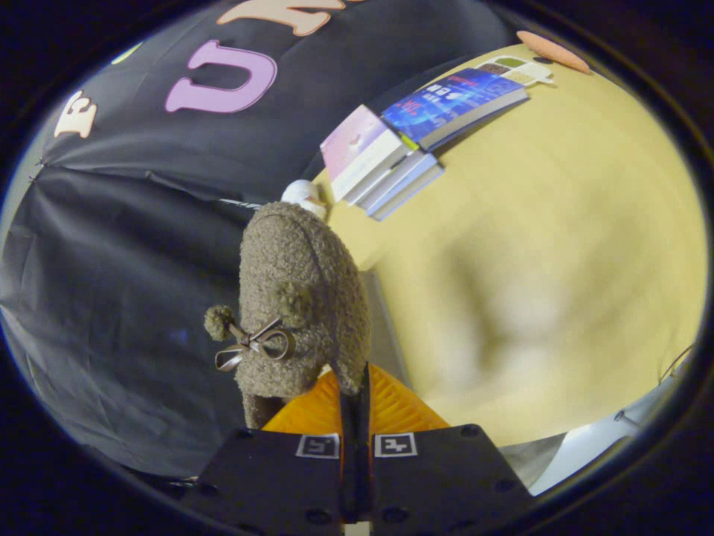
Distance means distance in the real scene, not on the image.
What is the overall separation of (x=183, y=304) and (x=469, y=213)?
2.485ft

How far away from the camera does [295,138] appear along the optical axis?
691 millimetres

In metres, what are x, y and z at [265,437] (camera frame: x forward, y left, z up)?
(0.060, 0.032, -0.067)

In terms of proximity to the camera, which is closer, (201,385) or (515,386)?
(515,386)

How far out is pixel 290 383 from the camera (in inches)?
4.06

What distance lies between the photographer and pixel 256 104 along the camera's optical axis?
1.741 feet

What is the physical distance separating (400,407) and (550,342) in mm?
242

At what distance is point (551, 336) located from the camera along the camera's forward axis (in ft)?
0.682

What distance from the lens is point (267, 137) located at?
0.660m

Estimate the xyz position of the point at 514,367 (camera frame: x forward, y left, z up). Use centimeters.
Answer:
(23.2, -19.5, -13.8)

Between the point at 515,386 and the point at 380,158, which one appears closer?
the point at 515,386

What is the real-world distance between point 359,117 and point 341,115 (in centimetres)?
27.6

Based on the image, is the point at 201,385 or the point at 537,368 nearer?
the point at 537,368

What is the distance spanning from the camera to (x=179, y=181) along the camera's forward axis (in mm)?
678

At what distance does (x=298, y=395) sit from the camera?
0.102 metres

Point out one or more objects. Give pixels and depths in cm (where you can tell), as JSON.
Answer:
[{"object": "fuzzy brown shoe", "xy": [300, 298]}, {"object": "yellow table", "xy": [545, 245], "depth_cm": 24.0}, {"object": "storage box", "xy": [590, 446]}, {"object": "black cloth wall", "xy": [122, 261]}]

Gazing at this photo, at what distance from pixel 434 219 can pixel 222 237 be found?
733mm

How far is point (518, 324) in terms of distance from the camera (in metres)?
0.246
